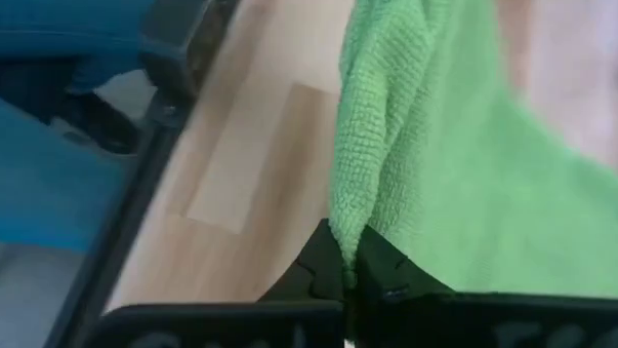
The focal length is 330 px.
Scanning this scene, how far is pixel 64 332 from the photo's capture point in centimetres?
17.1

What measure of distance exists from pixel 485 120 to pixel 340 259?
0.688 ft

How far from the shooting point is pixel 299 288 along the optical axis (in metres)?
0.062

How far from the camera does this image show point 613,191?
24.4 centimetres

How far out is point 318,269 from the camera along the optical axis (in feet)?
0.230

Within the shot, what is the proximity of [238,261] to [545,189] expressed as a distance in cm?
21.8

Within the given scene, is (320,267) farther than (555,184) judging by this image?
No

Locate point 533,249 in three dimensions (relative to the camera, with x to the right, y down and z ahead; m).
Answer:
(0.151, 0.051, 0.226)

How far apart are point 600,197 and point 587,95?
81 millimetres

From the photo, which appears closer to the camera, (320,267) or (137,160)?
(320,267)

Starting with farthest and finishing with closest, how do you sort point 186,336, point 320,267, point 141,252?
point 141,252, point 320,267, point 186,336

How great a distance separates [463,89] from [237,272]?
19.9cm

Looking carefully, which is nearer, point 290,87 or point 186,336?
point 186,336

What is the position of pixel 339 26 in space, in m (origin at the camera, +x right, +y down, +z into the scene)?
(0.022, -0.106, 0.241)

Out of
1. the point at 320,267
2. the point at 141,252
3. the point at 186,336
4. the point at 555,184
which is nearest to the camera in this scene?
the point at 186,336

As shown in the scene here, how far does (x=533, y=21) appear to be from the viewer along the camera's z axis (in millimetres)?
272

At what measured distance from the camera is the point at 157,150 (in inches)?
7.86

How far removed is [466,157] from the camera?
0.231 meters

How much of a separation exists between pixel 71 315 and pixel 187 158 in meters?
0.103

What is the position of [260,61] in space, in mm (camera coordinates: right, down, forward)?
(-33, -76, 224)

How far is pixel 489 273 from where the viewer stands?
0.215 m

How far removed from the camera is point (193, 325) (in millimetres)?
35

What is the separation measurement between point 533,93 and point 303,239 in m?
0.208
